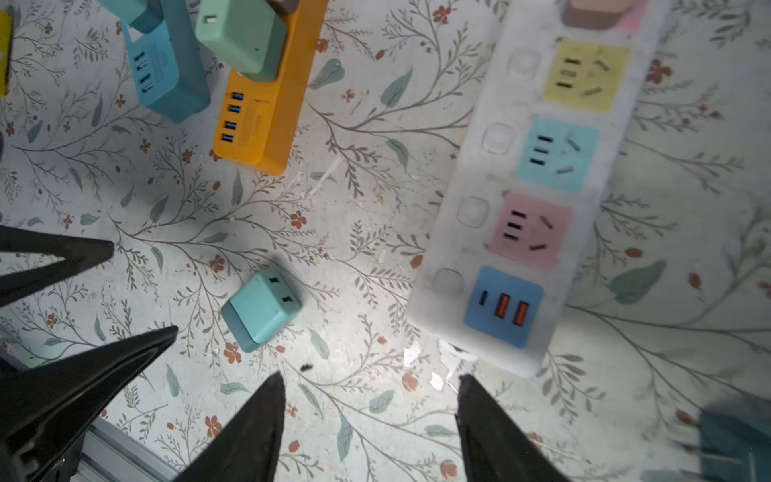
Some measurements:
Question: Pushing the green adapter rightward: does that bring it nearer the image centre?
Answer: Yes.

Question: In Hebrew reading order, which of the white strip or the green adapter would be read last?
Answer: The green adapter.

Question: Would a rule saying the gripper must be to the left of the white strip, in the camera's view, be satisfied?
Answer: Yes.

